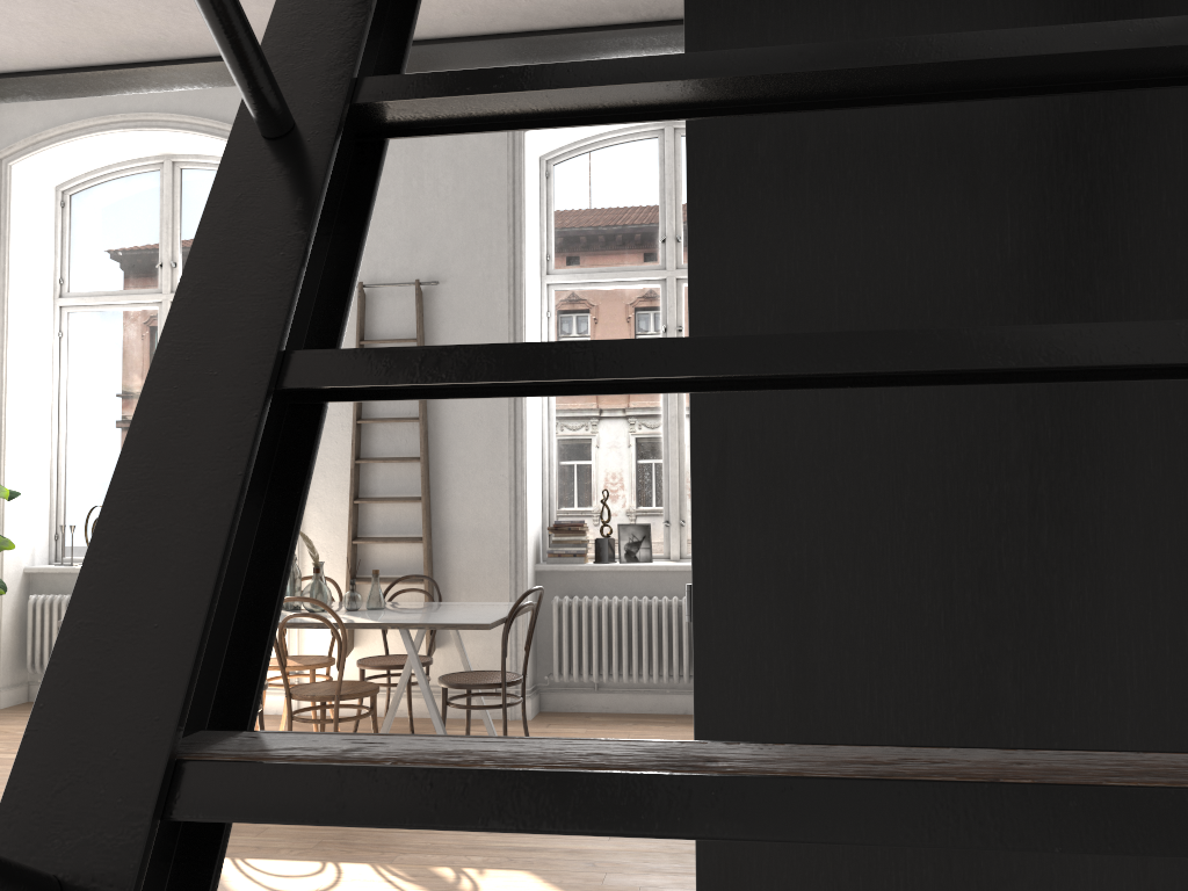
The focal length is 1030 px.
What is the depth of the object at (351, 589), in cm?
549.6
